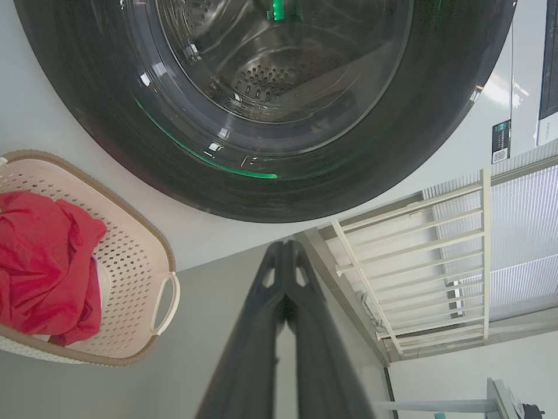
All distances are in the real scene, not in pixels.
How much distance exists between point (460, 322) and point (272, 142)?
2.383 m

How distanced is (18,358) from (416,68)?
0.609 metres

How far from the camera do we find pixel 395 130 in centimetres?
35.0

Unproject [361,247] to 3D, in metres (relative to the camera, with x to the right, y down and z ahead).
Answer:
(0.505, 0.235, 1.720)

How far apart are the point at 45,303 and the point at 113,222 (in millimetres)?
140

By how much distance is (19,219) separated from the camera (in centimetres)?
35.1

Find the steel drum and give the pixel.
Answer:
[273,76]

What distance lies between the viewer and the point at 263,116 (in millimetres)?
409

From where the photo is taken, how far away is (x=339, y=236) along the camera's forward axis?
1628mm

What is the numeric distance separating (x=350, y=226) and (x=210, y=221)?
1.285 m

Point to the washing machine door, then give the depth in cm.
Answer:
(261, 191), 41.5 cm

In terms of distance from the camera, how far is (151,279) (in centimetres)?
50.2

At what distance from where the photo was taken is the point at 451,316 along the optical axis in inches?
81.40

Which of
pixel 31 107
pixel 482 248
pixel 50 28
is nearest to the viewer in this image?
pixel 50 28

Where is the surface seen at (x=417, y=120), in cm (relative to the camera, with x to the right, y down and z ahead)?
(16.2, -10.4, 33.0)

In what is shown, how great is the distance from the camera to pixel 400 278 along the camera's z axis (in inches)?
72.84

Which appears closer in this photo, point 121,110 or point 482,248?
point 121,110

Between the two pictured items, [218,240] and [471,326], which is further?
[471,326]

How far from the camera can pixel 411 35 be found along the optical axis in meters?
0.295
